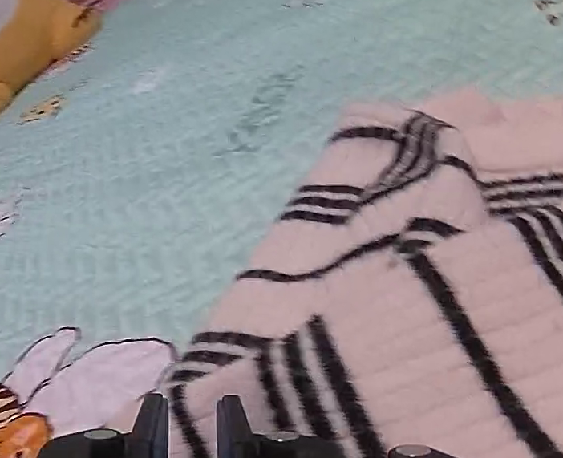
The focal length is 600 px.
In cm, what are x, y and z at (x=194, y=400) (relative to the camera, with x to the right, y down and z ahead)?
(-2.5, 5.0, 17.0)

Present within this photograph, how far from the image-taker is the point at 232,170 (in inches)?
14.38

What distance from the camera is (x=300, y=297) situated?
8.39 inches

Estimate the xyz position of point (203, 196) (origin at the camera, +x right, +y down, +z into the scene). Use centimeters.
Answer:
(-4.6, -2.0, 35.4)

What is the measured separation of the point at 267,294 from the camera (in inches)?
8.79

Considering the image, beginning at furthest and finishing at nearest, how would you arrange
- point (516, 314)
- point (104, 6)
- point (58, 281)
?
point (104, 6), point (58, 281), point (516, 314)

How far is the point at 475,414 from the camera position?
0.135m

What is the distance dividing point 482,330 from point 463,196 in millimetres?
61

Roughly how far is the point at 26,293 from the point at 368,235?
0.250 m

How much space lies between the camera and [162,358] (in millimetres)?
251

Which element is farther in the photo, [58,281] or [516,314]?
[58,281]

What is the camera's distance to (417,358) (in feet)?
0.491

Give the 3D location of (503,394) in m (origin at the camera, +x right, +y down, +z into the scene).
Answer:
(0.056, 0.039, 0.137)

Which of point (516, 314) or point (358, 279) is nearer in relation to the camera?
point (516, 314)

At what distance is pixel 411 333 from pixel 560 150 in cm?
12.9

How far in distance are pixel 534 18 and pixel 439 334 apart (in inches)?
11.46

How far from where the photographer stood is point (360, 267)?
0.207 m

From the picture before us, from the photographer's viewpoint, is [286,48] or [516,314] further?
[286,48]

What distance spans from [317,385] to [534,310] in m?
0.063

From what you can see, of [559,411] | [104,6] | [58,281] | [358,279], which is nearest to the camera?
[559,411]

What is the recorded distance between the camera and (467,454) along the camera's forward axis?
12.8 cm

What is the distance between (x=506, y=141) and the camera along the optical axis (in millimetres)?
254

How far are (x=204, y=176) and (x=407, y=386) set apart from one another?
25.3 centimetres
